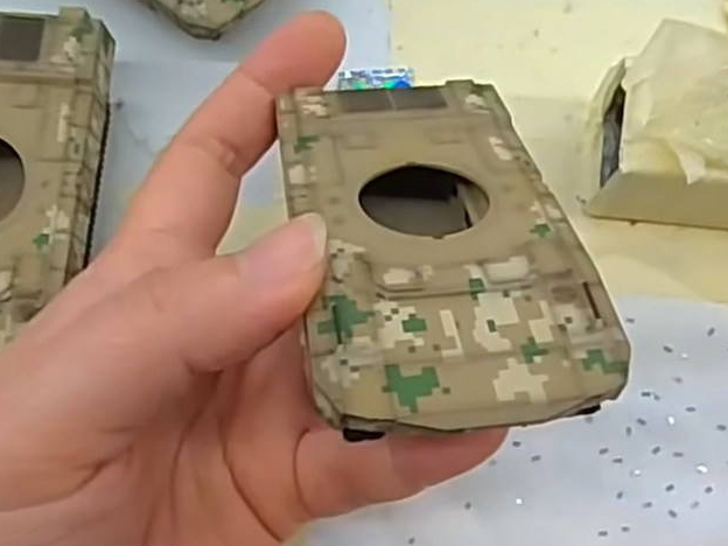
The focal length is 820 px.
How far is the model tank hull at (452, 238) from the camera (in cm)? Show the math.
Opposite edges: (454, 80), (452, 432)
True span ≈ 6.7 cm
Span in pixels = √((454 - 452)² + (432 - 80)²) = 352 px
Depth = focal length × true span / span in pixels = 820 × 6.7 / 352 = 15.6 cm
